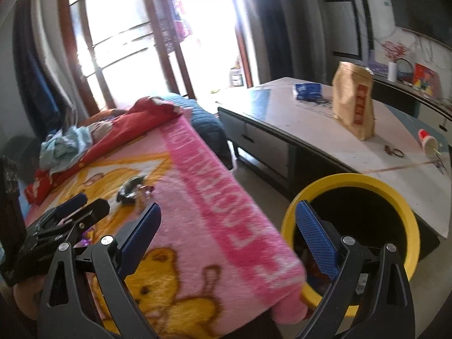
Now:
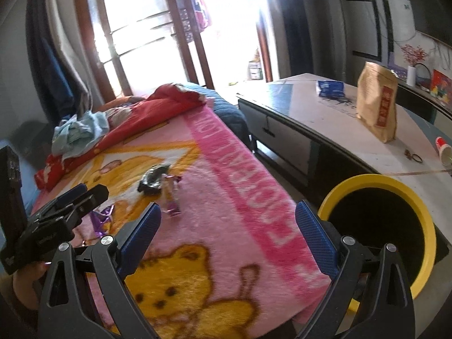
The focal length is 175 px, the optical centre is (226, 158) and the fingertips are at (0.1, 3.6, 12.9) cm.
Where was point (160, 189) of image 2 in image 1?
[135, 198]
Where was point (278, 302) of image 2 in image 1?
[238, 301]
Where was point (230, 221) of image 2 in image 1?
[195, 226]
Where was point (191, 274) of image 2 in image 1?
[161, 275]
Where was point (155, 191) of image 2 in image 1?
[131, 201]
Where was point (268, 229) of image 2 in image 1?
[229, 232]
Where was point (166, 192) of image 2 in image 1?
[139, 201]
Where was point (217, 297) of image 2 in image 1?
[183, 295]
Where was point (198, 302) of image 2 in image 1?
[167, 299]
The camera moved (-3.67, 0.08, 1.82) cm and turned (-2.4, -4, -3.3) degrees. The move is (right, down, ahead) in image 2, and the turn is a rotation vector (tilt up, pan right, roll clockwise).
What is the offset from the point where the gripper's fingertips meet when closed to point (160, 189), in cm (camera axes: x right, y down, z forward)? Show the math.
Match in image 1: (135, 198)
Lens distortion: too large to triangulate
Depth by eye: about 27.8 cm
Right of the camera: about -11.1 cm
Down from the camera: about 5.2 cm
Offset = (right, down, depth) - fingertips = (-11.1, 5.2, 27.8) - (0.1, 3.6, 12.9) = (-11.2, 1.6, 14.9) cm
Would the fingertips close on that exact spot? no
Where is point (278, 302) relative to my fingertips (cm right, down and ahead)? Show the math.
Match in image 1: (238, 301)
Lens distortion: too large to triangulate
Depth by eye: about 12.2 cm
Right of the camera: about 5.1 cm
Down from the camera: about 14.2 cm
Offset = (right, down, depth) - fingertips = (5.1, 14.2, 12.2) - (0.1, 3.6, 12.9) = (5.0, 10.6, -0.7) cm
Would the fingertips close on that exact spot? no
